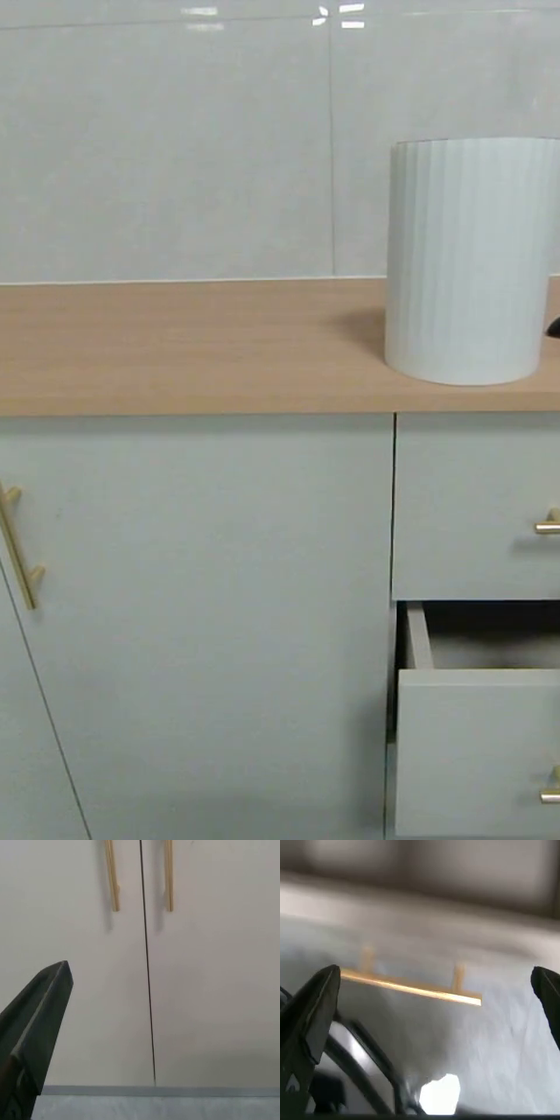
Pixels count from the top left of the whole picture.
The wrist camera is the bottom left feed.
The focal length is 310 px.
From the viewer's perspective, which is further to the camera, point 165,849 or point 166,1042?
point 166,1042

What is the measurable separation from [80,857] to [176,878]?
0.465 feet

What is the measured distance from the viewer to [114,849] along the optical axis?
0.44 metres

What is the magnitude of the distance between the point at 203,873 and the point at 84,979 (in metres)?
0.28

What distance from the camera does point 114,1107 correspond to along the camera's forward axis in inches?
30.79

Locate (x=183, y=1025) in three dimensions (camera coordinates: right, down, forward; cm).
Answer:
(8.6, 9.1, 61.4)

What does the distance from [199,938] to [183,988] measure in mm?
104

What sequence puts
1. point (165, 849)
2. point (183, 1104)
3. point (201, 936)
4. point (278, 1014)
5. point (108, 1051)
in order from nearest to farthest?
point (165, 849) → point (201, 936) → point (278, 1014) → point (108, 1051) → point (183, 1104)

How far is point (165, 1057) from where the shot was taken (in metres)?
0.67

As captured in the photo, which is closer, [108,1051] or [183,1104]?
[108,1051]

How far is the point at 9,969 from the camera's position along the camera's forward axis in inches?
22.48

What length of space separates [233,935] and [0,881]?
0.37 metres

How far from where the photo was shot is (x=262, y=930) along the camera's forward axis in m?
0.49

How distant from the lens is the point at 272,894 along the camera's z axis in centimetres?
45.6

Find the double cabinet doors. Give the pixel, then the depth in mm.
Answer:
(242,933), 496 mm

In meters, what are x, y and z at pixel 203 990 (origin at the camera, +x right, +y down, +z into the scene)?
(0.117, 0.020, 0.565)

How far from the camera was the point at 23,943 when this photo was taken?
0.54 m

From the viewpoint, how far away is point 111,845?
0.41 meters
